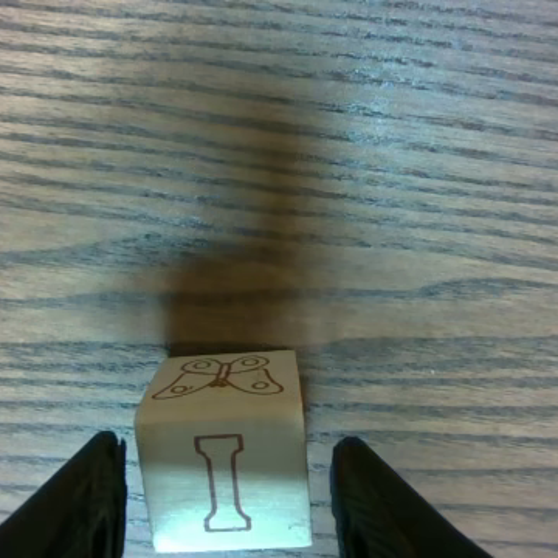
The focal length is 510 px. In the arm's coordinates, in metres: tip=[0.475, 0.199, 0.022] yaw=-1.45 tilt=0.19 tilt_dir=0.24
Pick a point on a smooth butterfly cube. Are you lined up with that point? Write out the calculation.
Smooth butterfly cube: at (219, 420)
Where the gripper would land: (239, 461)
Offset right in the picture ≈ -0.004 m
Offset up in the picture ≈ 0.013 m
Picture right, in the arm's axes = (cos(yaw), sin(yaw)) = (cos(-1.45), sin(-1.45)) = (0.121, -0.993)
Picture up, in the arm's axes = (-sin(yaw), cos(yaw)) = (0.993, 0.121)
Move = offset right × picture right + offset up × picture up = -0.004 × (0.121, -0.993) + 0.013 × (0.993, 0.121) = (0.012, 0.006) m
Goal = tip + move = (0.475, 0.199) + (0.012, 0.006) = (0.487, 0.205) m
Length of the move = √(0.012² + 0.006²) = 0.013 m
Lined up (within 0.02 m)? 0.013 < 0.02, so yes
